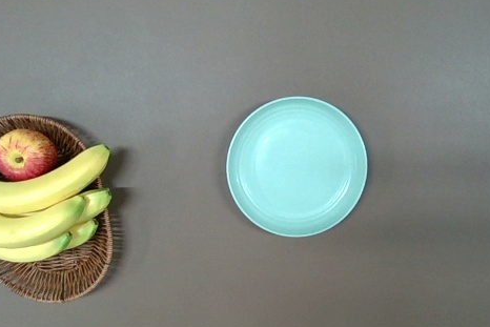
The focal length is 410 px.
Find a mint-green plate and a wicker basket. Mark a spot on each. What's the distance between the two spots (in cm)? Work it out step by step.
Mint-green plate: pixel (298, 156), depth ≈ 59.2 cm
Wicker basket: pixel (66, 277), depth ≈ 62.9 cm
Gap in the image plane ≈ 39.9 cm
Depth gap = 62.9 − 59.2 = 3.7 cm
Total distance = √(gap in the image plane² + depth gap²) = √(39.9² + 3.7²) = 40.1 cm
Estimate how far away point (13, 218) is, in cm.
53.5
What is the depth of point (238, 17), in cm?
55.8
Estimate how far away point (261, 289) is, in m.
0.64
